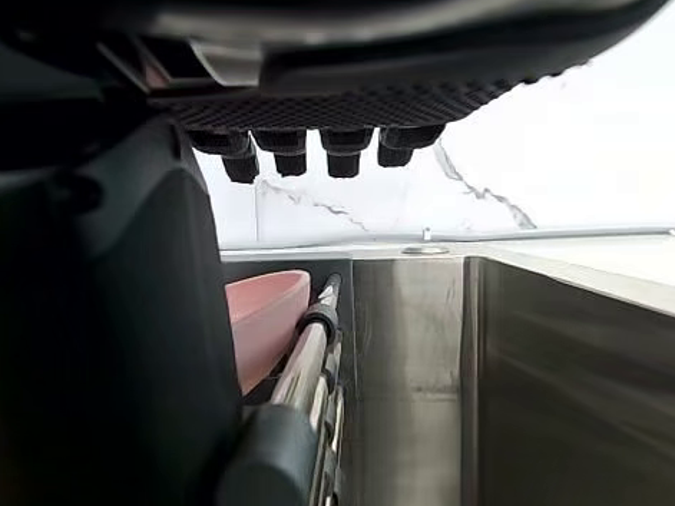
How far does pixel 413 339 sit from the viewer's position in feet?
0.84

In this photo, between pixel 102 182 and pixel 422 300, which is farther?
pixel 422 300

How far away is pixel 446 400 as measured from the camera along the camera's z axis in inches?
10.43

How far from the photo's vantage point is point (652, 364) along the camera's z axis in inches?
3.70

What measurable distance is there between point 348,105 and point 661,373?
85 millimetres

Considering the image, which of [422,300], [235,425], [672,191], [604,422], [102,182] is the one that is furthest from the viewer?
[672,191]

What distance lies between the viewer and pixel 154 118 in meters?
0.05

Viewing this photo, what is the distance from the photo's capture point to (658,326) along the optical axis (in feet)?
0.30

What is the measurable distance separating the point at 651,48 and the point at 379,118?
39.9cm

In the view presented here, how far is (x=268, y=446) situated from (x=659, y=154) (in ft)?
1.37

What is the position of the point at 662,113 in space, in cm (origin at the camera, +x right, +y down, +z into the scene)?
(26.5, -11.3, 35.5)

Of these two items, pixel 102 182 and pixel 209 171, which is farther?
pixel 209 171

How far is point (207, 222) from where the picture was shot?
6.2cm

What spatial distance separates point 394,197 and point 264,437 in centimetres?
32.5

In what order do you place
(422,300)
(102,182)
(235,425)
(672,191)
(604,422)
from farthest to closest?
(672,191)
(422,300)
(604,422)
(235,425)
(102,182)

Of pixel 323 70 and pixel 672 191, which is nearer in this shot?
pixel 323 70

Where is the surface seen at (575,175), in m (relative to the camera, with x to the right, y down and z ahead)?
(0.198, -0.064, 0.363)

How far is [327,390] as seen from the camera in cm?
12.7

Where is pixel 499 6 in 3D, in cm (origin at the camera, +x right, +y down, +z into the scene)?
(1.7, -2.6, 4.6)

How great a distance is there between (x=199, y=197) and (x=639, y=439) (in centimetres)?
11.0

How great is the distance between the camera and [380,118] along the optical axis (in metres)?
0.07

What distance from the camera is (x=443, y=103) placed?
2.58 inches

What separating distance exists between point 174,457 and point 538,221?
371 millimetres
